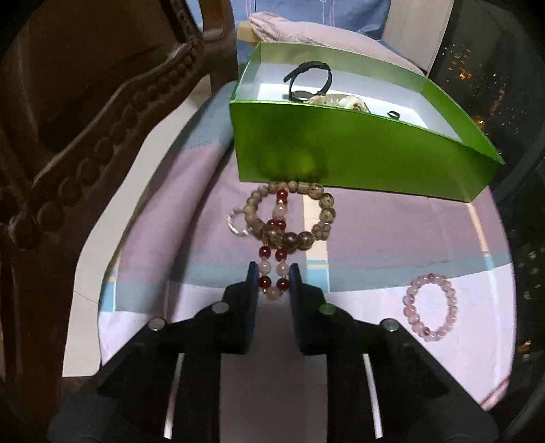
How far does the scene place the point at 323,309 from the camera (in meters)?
0.08

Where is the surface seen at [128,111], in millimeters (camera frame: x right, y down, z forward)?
(-77, -56, 83)

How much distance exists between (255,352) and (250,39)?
464mm

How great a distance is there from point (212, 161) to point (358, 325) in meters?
0.14

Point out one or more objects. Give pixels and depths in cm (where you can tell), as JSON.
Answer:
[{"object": "green box", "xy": [358, 160], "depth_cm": 14.0}, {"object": "red-and-pink bead bracelet", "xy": [274, 269]}, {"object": "brown bead bracelet", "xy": [296, 215]}, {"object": "pale pink bracelet", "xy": [431, 312]}, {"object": "cloth-covered bench", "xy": [375, 239], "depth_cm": 14.4}]

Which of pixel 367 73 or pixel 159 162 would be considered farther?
pixel 367 73

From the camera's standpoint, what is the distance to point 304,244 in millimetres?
135

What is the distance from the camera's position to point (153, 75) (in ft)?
0.30

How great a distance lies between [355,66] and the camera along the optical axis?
0.761ft

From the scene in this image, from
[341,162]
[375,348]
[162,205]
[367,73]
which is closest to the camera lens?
[375,348]

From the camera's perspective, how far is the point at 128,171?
91 mm

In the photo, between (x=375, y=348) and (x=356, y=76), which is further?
(x=356, y=76)

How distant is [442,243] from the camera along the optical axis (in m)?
0.14

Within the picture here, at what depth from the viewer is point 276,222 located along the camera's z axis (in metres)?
0.14

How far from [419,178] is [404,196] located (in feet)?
0.08

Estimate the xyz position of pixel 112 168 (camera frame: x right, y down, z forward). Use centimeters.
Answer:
(-7.9, -2.4, 8.0)

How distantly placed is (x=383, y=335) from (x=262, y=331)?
7.0 centimetres

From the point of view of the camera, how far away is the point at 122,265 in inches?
3.47
